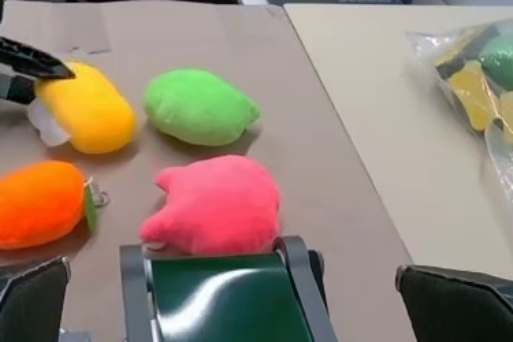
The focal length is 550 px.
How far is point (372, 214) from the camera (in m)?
0.455
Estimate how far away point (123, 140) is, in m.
0.463
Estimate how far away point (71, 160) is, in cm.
45.8
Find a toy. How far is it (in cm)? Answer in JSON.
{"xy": [220, 211], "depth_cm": 37.8}
